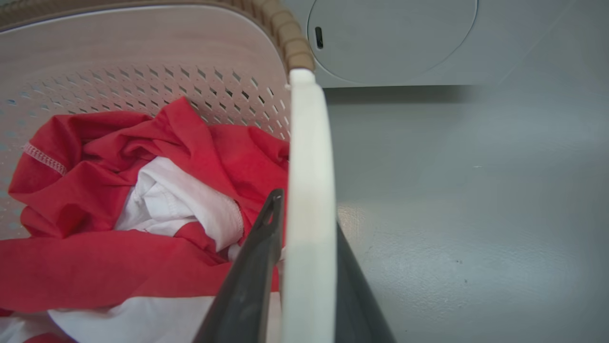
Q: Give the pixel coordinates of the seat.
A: I don't see any seat in this image.
Q: what's the gap in depth from the spot at pixel (x=75, y=233) to the round door @ (x=390, y=38)
A: By about 3.1 cm.
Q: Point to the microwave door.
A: I'd need a view that shows the microwave door, and this one doesn't.
